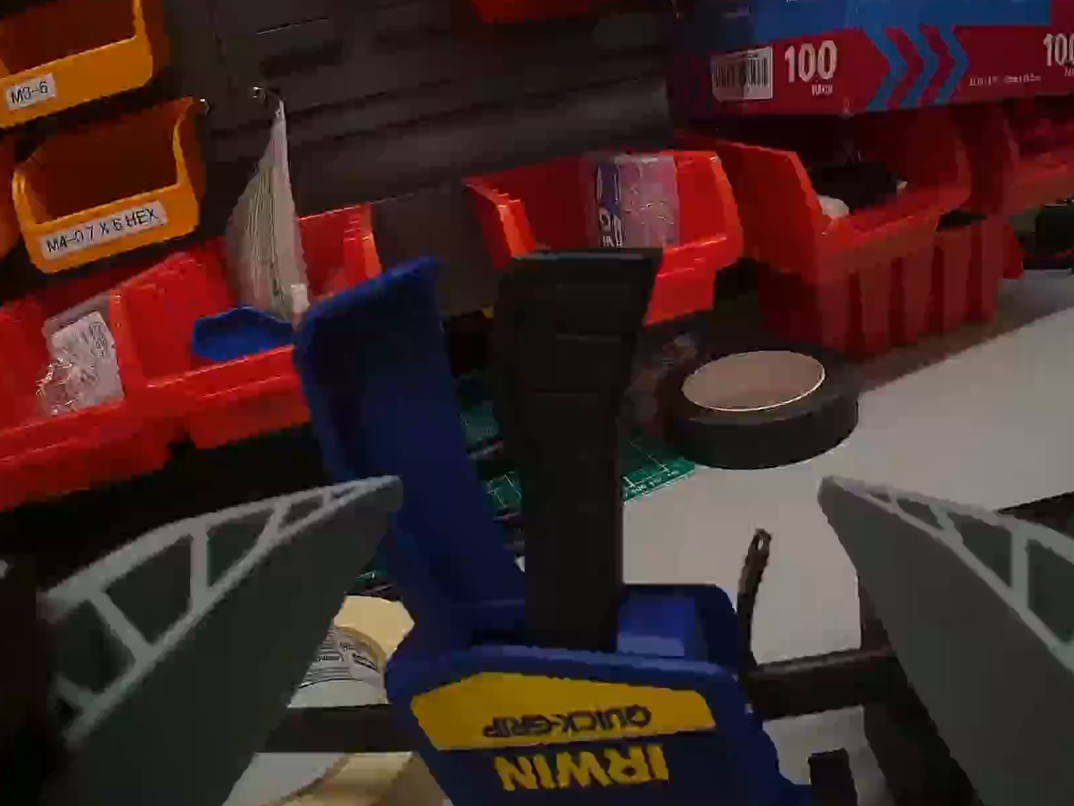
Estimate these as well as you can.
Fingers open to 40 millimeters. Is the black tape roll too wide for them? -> yes
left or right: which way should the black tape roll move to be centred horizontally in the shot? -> left
